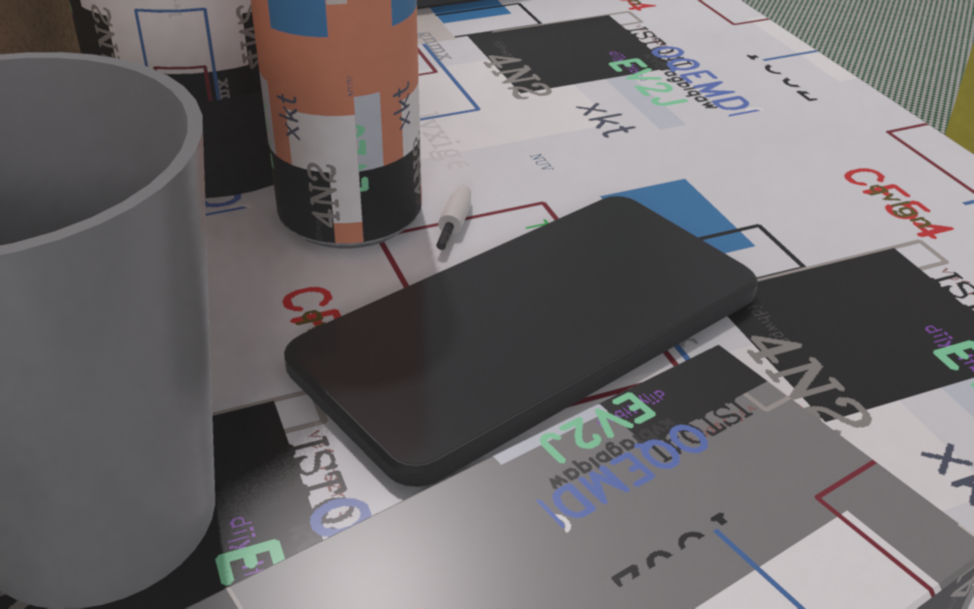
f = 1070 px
Find the depth of the phone at column 513, row 336. Measure in cm. No need to be exact. Answer: 33 cm
Depth of the surface at column 488, row 541 from the viewer? Measure in cm. No need to be exact. Answer: 18 cm
What's the depth to the plug at column 453, row 215? Measure in cm. No need to be exact. Answer: 38 cm
Find the depth of the surface at column 539, row 100. Measure in cm. No need to be exact. Answer: 47 cm
Measure the plug at column 453, row 215 to the phone at column 513, row 336, straight line. Measure in cm. No need to be exact. Answer: 7 cm
Which of these two is further from the camera: the surface at column 71, row 586, the surface at column 933, row 524? Answer: the surface at column 71, row 586
How much further from the lens than the surface at column 428, row 474 is the surface at column 482, row 90? Measure in cm. No need to be exact. Answer: 19 cm
Find the distance between the surface at column 753, row 236 and the camera. Measure in cm. No need to be exact. Answer: 39 cm
